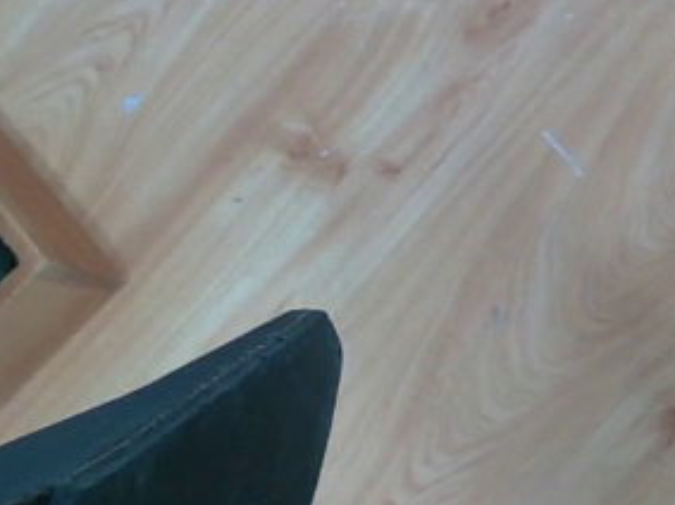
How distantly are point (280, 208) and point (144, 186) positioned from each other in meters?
0.06

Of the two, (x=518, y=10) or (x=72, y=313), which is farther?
(x=72, y=313)

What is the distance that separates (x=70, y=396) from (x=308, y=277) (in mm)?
103

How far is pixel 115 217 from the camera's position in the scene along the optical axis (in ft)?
1.42

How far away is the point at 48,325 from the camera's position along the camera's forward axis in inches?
16.25

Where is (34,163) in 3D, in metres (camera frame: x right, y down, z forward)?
(-0.114, -0.036, 0.449)

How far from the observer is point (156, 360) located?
41.6cm

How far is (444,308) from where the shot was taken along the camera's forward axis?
14.82 inches

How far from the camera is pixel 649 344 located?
346 mm

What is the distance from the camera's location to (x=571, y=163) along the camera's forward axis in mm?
366

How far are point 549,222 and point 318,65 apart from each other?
0.11 meters

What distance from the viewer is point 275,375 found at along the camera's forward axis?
0.14m

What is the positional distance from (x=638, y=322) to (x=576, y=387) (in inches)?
1.24

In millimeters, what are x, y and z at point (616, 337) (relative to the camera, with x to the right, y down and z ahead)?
(97, 30, 351)

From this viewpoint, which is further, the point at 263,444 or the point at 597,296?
the point at 597,296

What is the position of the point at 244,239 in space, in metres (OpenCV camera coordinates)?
(-0.032, -0.005, 0.410)

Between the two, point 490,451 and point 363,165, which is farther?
point 363,165

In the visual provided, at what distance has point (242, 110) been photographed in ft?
1.37

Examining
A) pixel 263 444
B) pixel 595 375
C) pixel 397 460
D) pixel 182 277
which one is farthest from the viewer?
pixel 182 277

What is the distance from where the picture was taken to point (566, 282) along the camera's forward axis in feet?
1.18

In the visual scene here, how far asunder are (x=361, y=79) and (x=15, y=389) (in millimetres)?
177

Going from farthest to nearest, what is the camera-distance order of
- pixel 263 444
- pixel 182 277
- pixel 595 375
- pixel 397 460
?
pixel 182 277 > pixel 397 460 > pixel 595 375 > pixel 263 444

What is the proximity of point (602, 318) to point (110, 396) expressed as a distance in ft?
0.62
